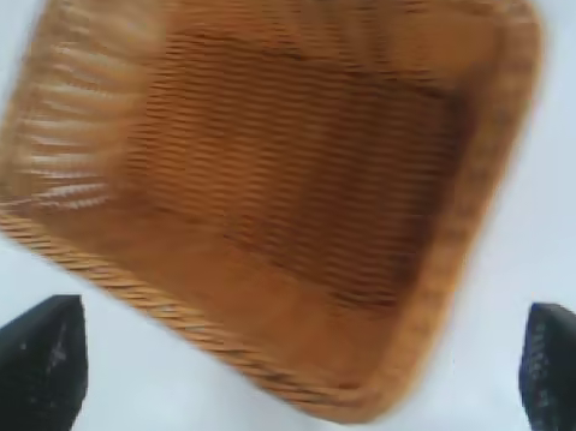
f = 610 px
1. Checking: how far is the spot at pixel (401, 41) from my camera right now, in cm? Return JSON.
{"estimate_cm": 28.7}
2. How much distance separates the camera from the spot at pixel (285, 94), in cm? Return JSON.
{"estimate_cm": 35.5}
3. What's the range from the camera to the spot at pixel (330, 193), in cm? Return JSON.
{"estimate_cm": 33.9}
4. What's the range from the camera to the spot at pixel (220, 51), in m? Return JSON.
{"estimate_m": 0.379}
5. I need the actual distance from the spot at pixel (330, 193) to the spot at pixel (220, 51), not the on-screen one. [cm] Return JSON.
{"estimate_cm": 11.8}
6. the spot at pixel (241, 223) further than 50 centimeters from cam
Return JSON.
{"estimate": false}
